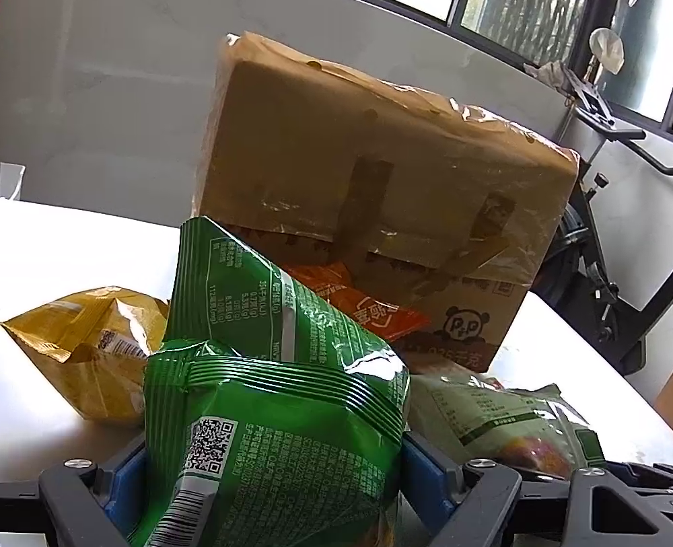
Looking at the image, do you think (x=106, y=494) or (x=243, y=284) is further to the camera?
(x=243, y=284)

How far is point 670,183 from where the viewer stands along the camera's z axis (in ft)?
5.007

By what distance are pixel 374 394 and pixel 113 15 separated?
59.02 inches

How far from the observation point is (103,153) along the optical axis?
1403mm

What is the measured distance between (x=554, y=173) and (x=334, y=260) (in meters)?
0.197

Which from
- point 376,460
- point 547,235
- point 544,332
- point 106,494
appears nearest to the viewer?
point 106,494

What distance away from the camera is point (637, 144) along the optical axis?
1.670 m

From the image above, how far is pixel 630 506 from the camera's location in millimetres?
74

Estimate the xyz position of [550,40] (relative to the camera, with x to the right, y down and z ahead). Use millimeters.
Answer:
(1024, -1102, 2036)

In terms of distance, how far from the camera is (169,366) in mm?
117

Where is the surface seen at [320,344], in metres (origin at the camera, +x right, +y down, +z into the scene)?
(-0.004, 0.018, 0.127)

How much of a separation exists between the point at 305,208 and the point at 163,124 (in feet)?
4.145

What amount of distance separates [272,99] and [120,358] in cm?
19.3

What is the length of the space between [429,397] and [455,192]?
0.570ft

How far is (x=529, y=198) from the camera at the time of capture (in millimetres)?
388

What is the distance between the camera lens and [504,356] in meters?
0.524

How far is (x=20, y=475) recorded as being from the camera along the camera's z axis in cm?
20.8

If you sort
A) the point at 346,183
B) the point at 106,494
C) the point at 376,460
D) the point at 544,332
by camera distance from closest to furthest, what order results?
the point at 106,494 → the point at 376,460 → the point at 346,183 → the point at 544,332

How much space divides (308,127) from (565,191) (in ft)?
0.739

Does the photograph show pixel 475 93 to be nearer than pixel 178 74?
No

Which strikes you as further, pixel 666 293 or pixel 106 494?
pixel 666 293

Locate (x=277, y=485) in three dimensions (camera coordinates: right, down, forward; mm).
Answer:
(-12, 46, 102)

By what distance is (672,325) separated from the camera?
1361 millimetres
